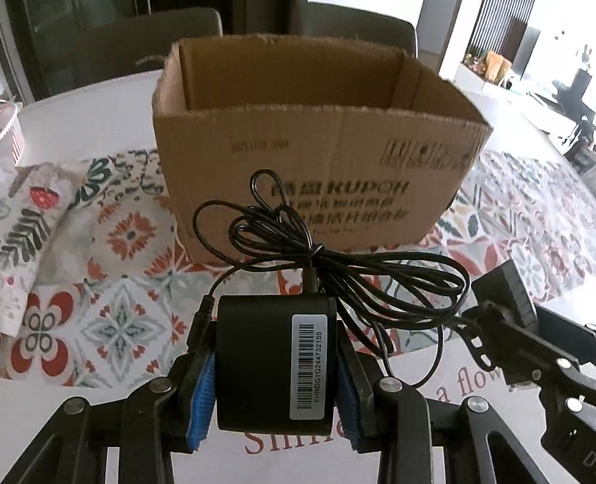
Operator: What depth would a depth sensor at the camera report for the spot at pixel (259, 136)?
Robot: about 6.2 inches
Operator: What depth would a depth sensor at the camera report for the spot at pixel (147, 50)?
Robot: about 19.5 inches
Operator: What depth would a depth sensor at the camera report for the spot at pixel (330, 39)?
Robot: about 9.5 inches
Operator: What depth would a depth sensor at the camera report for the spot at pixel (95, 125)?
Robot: about 14.8 inches
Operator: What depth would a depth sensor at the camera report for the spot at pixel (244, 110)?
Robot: about 5.6 inches
